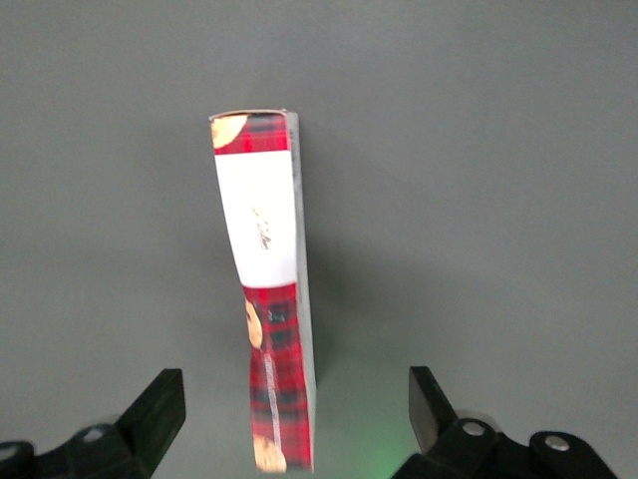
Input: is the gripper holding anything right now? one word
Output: No
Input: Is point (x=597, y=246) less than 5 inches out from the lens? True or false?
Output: False.
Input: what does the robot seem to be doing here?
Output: Probably reaching to grasp a box
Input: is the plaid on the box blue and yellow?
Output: No, the plaid is red and black.
